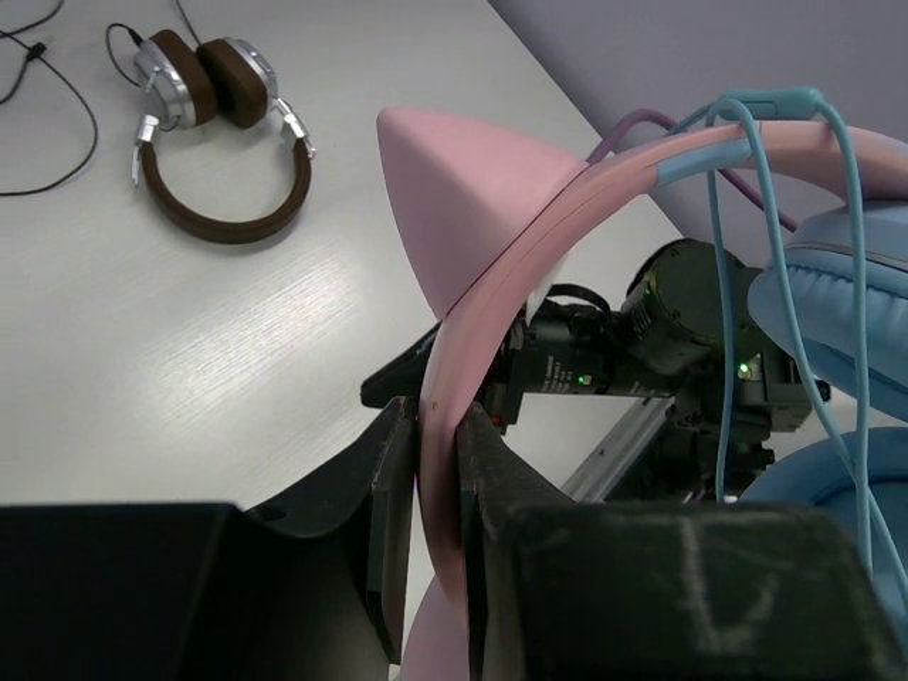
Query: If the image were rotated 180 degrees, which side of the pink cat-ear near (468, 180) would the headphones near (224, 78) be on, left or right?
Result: right
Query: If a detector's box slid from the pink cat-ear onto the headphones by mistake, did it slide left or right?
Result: left
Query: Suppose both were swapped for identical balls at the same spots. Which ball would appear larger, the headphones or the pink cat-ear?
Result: the pink cat-ear
